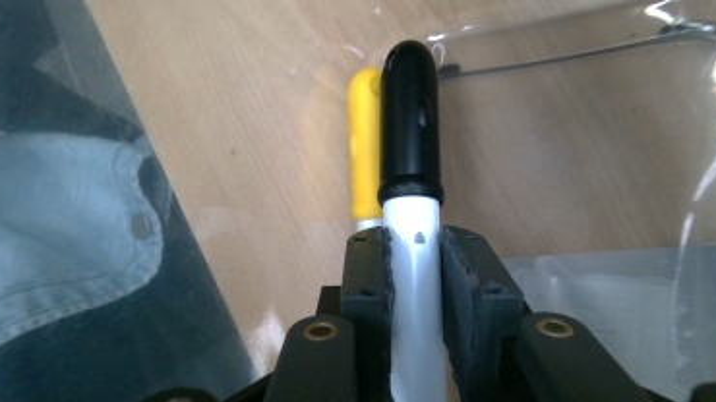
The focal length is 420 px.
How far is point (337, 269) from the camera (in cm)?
14.9
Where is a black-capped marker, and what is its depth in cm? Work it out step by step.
Position in the image: (411, 107)
Endpoints: (382, 122), (438, 122)
Span in pixels = 438 − 382 = 56 px
True span ≈ 1.4 cm
Depth = focal length × true span ÷ span in pixels = 420 × 1.4 ÷ 56 = 10.5 cm
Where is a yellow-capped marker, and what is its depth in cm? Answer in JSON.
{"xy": [362, 145], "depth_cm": 13.1}
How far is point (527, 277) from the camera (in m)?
0.130
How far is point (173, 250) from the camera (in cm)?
17.1
